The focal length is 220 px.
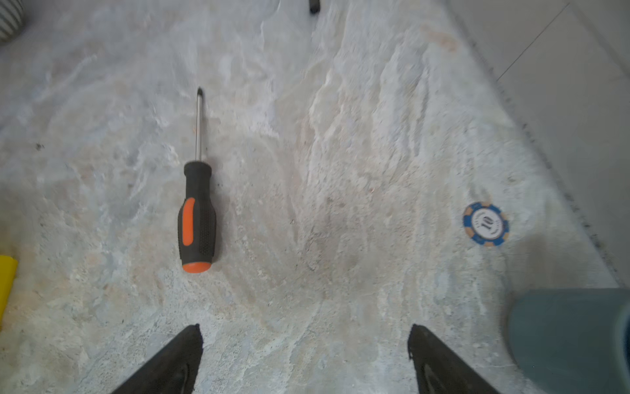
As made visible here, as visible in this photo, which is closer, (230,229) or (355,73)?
(230,229)

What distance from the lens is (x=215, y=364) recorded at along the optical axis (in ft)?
0.59

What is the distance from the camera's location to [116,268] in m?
0.20

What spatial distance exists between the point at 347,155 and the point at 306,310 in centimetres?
14.6

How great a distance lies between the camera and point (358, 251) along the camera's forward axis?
203mm

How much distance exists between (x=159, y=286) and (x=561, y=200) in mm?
388

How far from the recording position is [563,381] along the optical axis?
134 millimetres

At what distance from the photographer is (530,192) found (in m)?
0.22

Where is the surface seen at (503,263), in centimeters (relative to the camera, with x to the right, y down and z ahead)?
(17.6, 5.0, 19.8)

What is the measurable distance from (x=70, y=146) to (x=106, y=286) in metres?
0.16

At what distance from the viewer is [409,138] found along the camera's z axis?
0.780 feet

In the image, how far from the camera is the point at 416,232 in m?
0.21

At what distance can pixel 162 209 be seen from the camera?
0.22 meters

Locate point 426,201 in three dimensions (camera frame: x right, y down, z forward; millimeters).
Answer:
(115, -1, 216)

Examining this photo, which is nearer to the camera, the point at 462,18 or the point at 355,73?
the point at 355,73

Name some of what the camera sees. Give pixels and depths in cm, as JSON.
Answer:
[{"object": "poker chip", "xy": [486, 223], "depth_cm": 20.9}, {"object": "screwdriver", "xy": [198, 211], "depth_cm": 18.9}]

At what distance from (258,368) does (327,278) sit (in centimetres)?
8.6

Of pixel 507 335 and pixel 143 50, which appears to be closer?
pixel 507 335
